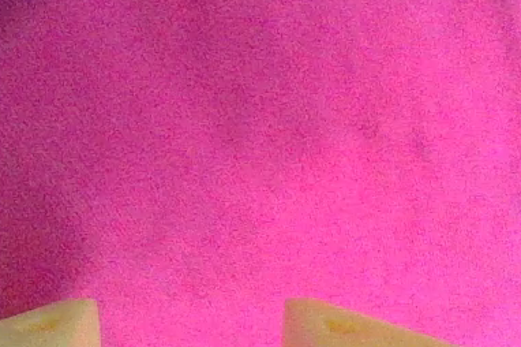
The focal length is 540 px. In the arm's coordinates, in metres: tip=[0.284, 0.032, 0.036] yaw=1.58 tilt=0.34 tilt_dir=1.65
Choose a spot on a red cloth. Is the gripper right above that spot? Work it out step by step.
Red cloth: at (292, 56)
Spot straight below the gripper: (151, 246)
Offset right in the image ≈ 0.029 m
Offset up in the image ≈ 0.039 m
Image right, in the arm's axes = (cos(yaw), sin(yaw)) = (cos(1.58), sin(1.58)) = (-0.009, 1.000)
Image up, in the arm's axes = (-sin(yaw), cos(yaw)) = (-1.000, -0.009)
Move = offset right × image right + offset up × image up = 0.029 × (-0.009, 1.000) + 0.039 × (-1.000, -0.009) = (-0.039, 0.029) m
Target = tip + move = (0.284, 0.032) + (-0.039, 0.029) = (0.245, 0.061) m
Length of the move = √((-0.039)² + 0.029²) = 0.049 m
Lined up (within 0.02 m)? 0.049 ≥ 0.02, so no
